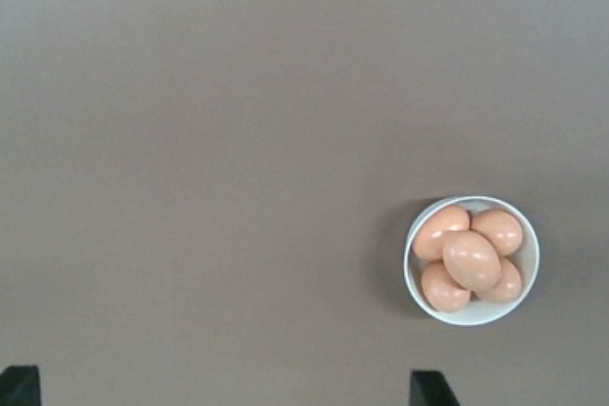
What's the straight-line gap from fingertip to the orange-brown egg at (442, 291)?
A) 41.6 cm
B) 11.7 cm
C) 6.2 cm
D) 22.1 cm
A
